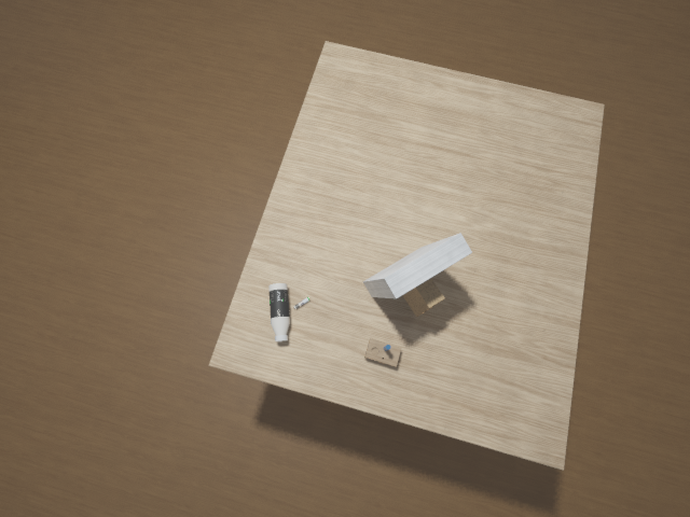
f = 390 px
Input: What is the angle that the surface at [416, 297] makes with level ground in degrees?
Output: 89
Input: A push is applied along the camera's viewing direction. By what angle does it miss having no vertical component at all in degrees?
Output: 74
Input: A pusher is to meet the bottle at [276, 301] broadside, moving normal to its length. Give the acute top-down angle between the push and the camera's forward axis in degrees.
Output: 84
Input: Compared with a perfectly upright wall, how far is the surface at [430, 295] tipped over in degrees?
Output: 89
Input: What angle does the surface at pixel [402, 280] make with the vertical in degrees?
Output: 77
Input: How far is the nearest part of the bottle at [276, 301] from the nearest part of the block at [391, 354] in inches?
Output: 7.4
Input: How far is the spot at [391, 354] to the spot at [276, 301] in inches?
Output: 12.0
